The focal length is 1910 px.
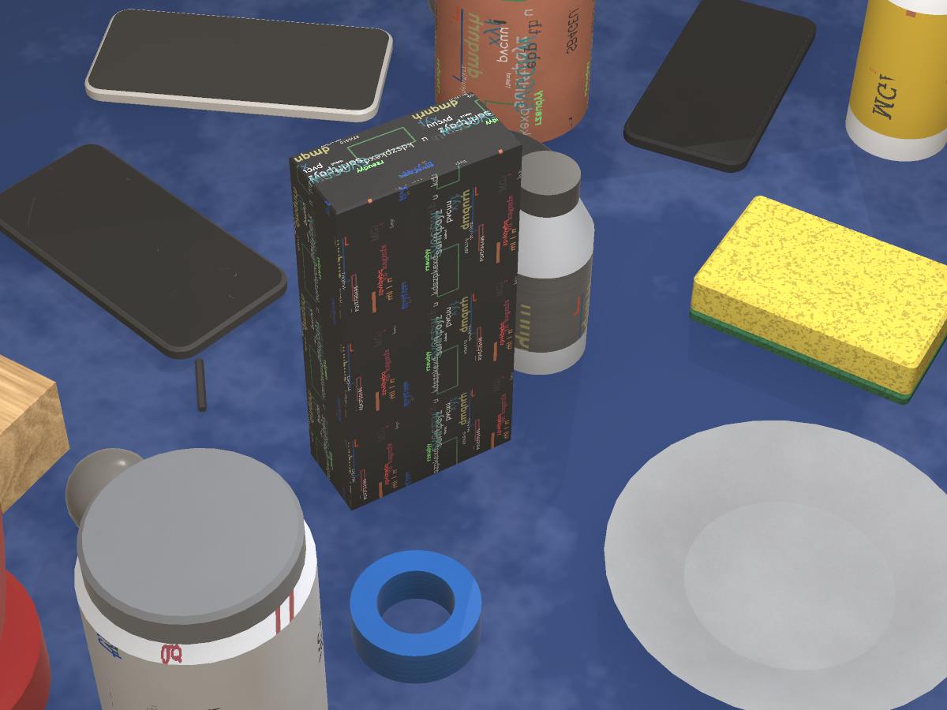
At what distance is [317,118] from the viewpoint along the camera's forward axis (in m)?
1.023

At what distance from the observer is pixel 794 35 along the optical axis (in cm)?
107.0

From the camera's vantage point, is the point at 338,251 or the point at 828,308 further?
the point at 828,308

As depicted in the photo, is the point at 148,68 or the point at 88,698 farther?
the point at 148,68

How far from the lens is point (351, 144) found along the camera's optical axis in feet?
2.425

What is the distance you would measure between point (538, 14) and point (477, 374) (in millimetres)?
218

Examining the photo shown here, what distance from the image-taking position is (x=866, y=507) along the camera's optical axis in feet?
2.723

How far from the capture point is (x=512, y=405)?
0.881 metres

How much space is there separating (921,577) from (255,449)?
29.7 centimetres

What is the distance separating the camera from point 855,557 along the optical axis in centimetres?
81.6

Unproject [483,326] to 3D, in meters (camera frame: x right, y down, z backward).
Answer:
(0.004, -0.012, -0.801)

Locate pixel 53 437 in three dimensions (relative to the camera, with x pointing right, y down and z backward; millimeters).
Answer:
(-185, 36, -843)

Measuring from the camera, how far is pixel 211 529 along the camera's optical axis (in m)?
0.651

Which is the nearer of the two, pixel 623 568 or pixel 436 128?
pixel 436 128

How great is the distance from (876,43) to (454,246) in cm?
32.0

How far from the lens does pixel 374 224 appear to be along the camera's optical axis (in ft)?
2.382

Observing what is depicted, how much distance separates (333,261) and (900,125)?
1.265ft

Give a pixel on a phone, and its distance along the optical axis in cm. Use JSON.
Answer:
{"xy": [241, 65], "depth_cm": 104.4}
